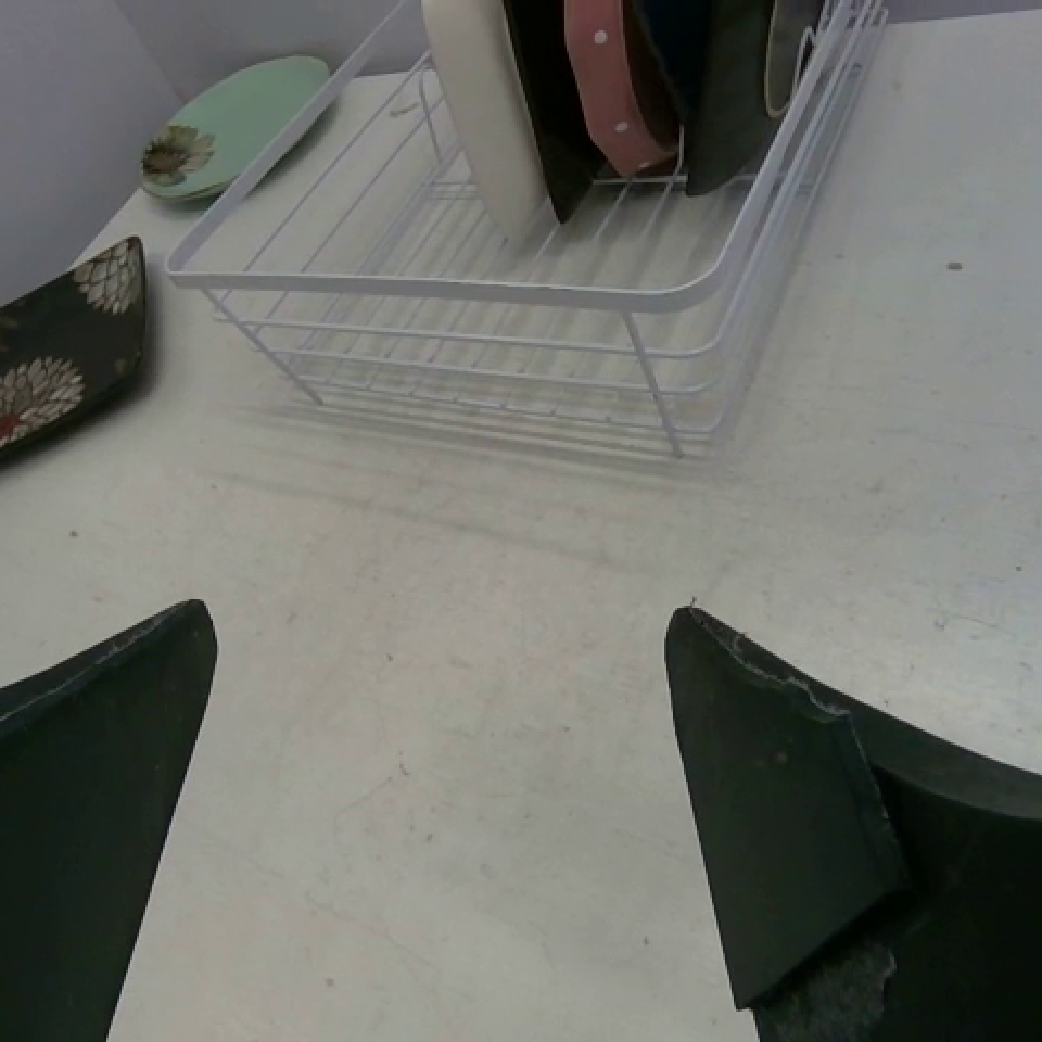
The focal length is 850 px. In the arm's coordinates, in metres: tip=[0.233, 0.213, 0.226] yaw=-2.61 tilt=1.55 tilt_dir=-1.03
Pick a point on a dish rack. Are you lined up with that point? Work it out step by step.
Dish rack: pixel (582, 305)
Going straight down, the gripper lands at: (669, 916)
Error right in the picture ≈ 0.016 m (measured parallel to the ground, though from here the point appears left of the landing spot)
Error up in the picture ≈ 0.197 m
Picture right, in the arm's axes = (cos(yaw), sin(yaw)) = (cos(-2.61), sin(-2.61)) = (-0.862, -0.507)
Picture up, in the arm's axes = (-sin(yaw), cos(yaw)) = (0.507, -0.862)
Move = error right * picture right + error up * picture up = 0.016 * (-0.862, -0.507) + 0.197 * (0.507, -0.862) = (0.086, -0.178) m
Goal = tip + move = (0.233, 0.213) + (0.086, -0.178) = (0.319, 0.035) m
Distance to move = sqrt(0.086^2 + (-0.178)^2) = 0.198 m
Lined up (within 0.02 m)? 0.198 >= 0.02, so no
